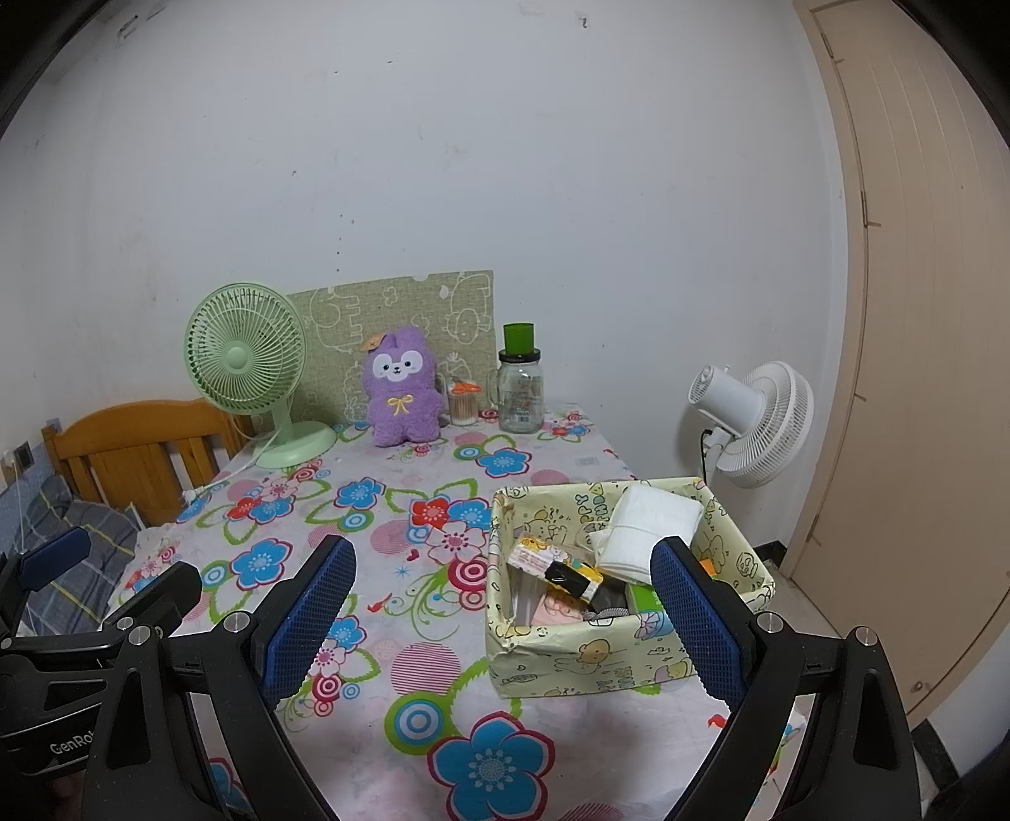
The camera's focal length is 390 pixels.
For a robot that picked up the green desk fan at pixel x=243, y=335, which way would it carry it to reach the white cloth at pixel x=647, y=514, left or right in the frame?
right
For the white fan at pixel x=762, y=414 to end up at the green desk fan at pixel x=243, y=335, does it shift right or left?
left
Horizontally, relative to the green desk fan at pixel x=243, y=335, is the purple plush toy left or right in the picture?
right
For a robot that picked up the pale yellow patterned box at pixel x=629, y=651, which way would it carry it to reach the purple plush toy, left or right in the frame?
left
